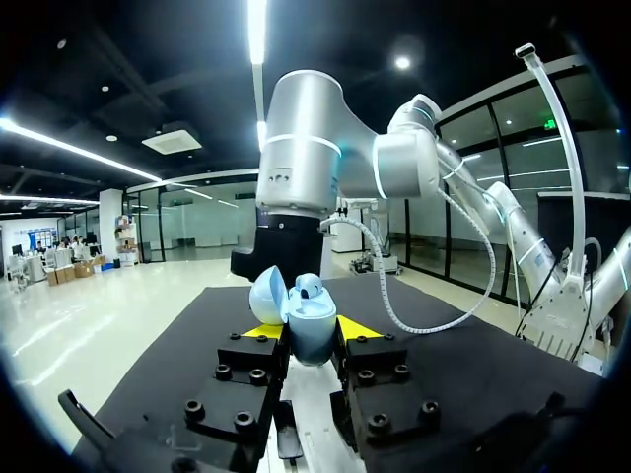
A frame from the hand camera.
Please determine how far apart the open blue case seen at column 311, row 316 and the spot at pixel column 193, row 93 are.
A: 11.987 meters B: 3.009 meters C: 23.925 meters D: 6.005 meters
B: 3.009 meters
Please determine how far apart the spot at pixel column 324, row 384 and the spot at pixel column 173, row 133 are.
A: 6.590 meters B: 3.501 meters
B: 3.501 meters
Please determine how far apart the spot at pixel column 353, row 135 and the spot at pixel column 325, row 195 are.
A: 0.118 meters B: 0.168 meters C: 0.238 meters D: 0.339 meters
A: 0.118 meters
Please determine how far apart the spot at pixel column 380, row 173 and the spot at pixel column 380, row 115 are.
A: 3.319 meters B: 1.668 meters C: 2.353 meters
A: 3.319 meters
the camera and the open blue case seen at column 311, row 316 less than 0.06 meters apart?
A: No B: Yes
A: No
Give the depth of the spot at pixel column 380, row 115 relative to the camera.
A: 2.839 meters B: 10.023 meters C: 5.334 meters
A: 2.839 meters
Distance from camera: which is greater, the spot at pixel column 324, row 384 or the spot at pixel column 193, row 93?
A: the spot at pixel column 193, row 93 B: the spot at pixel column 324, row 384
A: the spot at pixel column 193, row 93
